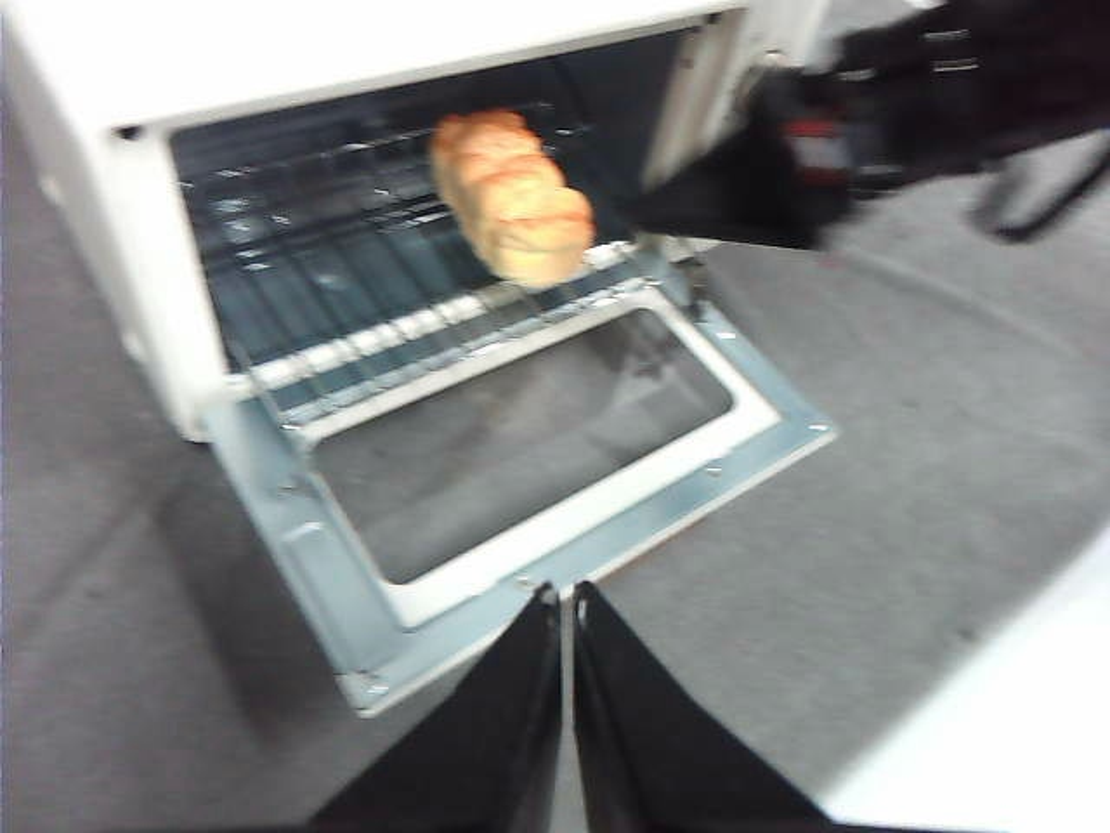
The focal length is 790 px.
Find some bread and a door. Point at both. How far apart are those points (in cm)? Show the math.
Bread: pixel (515, 195), depth ≈ 40.0 cm
Door: pixel (573, 504), depth ≈ 38.2 cm
Gap in the image plane ≈ 15.8 cm
Depth gap = 40.0 - 38.2 = 1.8 cm
Total distance = √(gap in the image plane² + depth gap²) = √(15.8² + 1.8²) = 15.9 cm
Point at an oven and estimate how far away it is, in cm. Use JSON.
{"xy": [349, 52], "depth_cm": 27.6}
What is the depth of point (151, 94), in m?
0.244
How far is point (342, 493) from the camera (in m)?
0.405
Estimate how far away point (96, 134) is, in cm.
24.2
